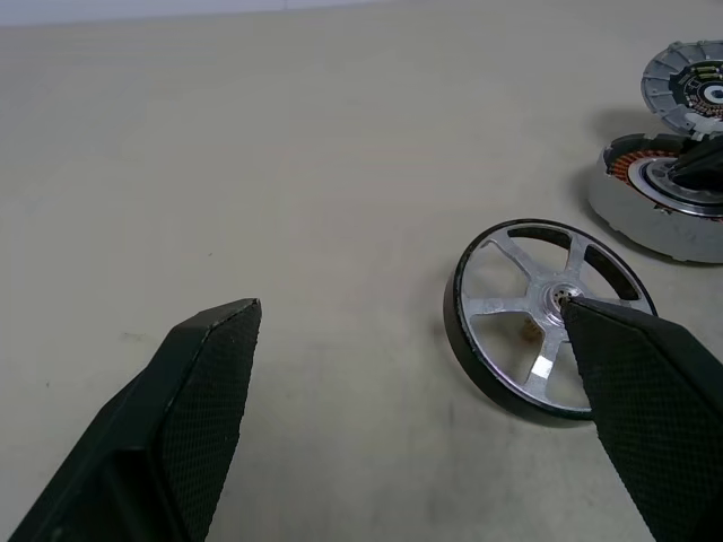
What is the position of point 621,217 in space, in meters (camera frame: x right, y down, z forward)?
(0.130, -0.028, 0.220)

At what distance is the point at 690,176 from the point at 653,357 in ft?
0.63

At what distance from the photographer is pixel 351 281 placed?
0.19m

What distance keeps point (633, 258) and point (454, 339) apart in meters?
0.13

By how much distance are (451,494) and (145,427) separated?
4.32 inches

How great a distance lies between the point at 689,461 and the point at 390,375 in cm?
10.9

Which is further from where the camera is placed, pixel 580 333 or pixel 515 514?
pixel 515 514

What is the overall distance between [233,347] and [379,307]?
0.347 ft

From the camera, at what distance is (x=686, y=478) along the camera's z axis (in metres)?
0.06

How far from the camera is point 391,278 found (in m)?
0.20

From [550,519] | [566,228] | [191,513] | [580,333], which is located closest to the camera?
[191,513]

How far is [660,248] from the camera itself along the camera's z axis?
0.21 m

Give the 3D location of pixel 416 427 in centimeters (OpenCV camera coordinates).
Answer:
(1.9, 5.3, 15.2)

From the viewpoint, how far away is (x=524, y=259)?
0.17 m

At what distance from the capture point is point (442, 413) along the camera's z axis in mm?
156

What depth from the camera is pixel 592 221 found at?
234 mm

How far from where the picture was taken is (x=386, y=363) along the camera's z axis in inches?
6.63

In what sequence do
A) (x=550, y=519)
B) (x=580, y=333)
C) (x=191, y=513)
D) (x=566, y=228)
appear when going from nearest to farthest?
(x=191, y=513) → (x=580, y=333) → (x=550, y=519) → (x=566, y=228)

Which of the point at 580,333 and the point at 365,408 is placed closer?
the point at 580,333

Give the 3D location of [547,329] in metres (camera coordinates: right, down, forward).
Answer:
(0.065, 0.019, 0.155)

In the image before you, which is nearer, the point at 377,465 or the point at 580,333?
the point at 580,333

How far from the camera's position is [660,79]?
26.1cm

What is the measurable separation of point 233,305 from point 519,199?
0.19m
